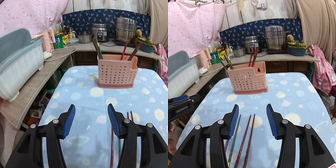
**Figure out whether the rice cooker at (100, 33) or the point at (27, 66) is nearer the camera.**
point at (27, 66)

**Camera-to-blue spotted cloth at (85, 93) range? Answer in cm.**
36.9

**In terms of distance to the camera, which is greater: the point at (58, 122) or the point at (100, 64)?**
point at (100, 64)

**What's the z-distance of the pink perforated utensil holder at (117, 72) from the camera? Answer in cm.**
31.8

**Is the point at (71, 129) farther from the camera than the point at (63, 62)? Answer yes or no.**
no

